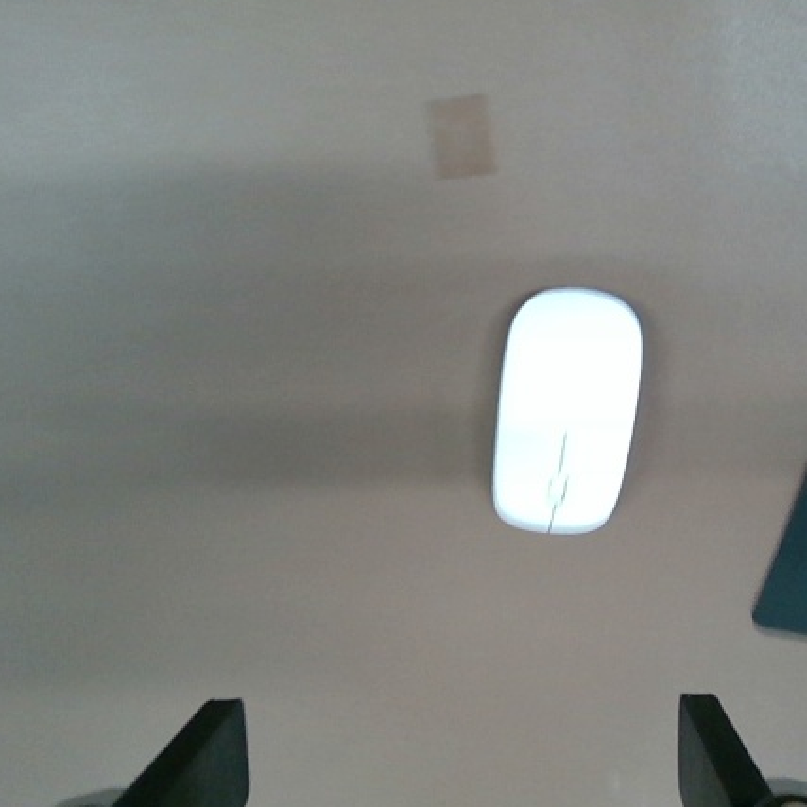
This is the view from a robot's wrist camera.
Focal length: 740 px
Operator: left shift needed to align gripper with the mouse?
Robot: No
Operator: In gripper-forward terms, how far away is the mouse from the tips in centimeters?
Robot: About 15.0 cm
